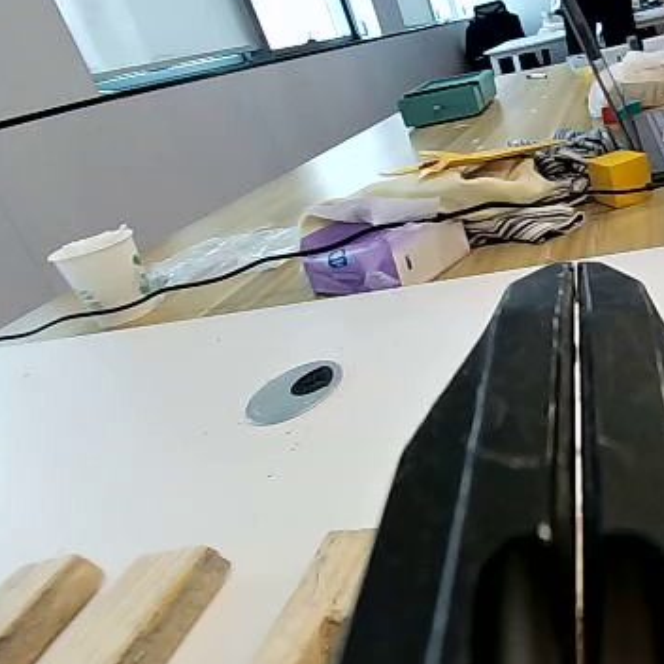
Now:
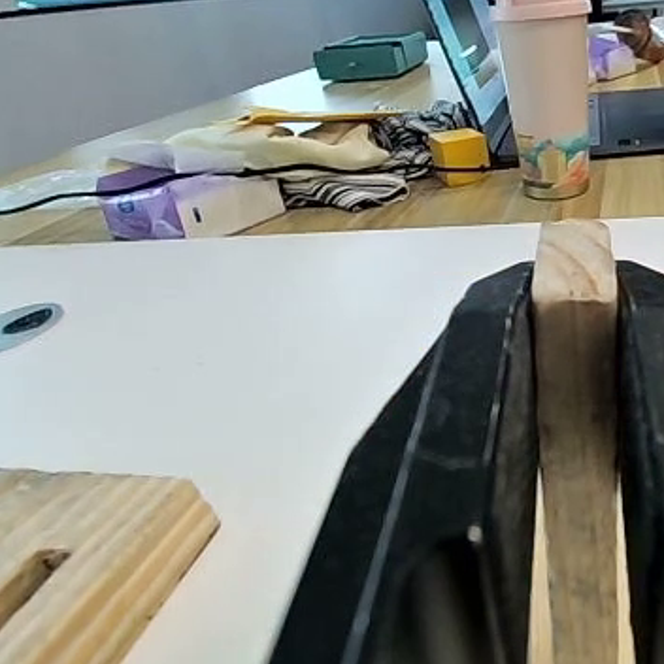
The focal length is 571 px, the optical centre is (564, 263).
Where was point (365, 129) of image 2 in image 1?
[530, 163]
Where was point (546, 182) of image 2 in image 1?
out of view
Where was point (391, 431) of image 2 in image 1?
on the gripper
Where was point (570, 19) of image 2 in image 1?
out of view
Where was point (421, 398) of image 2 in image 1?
on the gripper
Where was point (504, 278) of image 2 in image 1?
on the gripper
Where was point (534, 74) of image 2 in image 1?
out of view
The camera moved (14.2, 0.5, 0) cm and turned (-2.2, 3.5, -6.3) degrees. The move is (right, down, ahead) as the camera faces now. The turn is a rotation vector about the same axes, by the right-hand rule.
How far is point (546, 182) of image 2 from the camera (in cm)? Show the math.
Match in image 1: out of view, so can't triangulate
Estimated depth ≈ 51.3 cm
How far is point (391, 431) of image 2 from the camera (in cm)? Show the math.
Match in image 1: it moves with the camera, so can't triangulate
Estimated depth ≈ 6.4 cm
